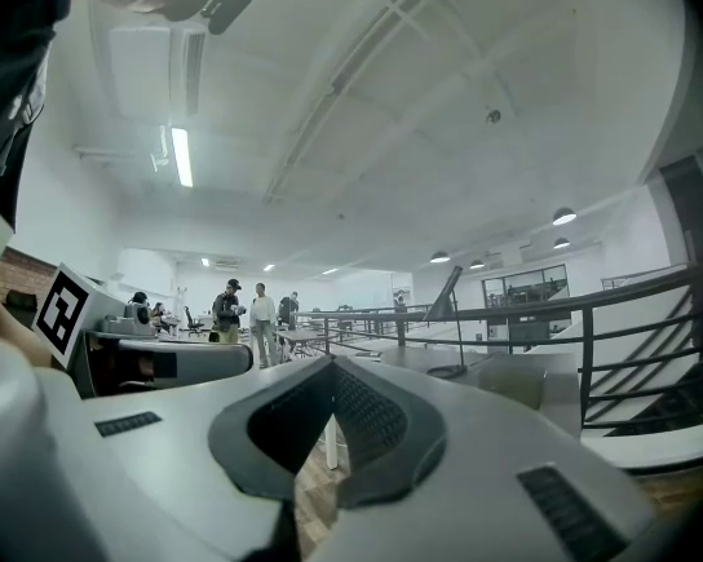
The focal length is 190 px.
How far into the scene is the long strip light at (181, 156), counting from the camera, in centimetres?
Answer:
159.7
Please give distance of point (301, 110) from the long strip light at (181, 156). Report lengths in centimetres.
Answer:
161.7
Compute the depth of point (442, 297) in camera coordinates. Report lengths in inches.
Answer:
36.3
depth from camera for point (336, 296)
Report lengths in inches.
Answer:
231.9
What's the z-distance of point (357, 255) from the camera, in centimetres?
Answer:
500.6
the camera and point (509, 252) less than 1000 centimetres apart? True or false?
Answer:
True.
